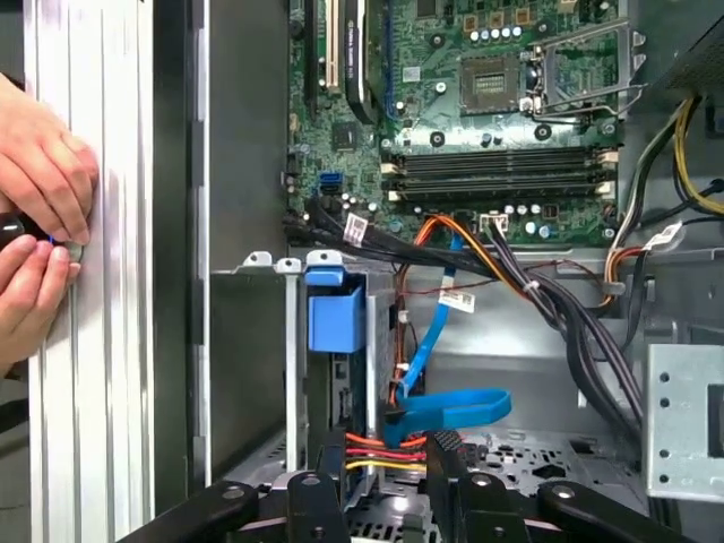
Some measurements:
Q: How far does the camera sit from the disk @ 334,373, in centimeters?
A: It's roughly 21.7 cm from the lens.
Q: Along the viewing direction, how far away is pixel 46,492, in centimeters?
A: Approximately 45.3 cm.
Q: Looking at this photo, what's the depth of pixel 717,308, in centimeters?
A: Its depth is about 19.0 cm.
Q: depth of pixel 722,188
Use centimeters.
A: Somewhere near 30.3 cm.
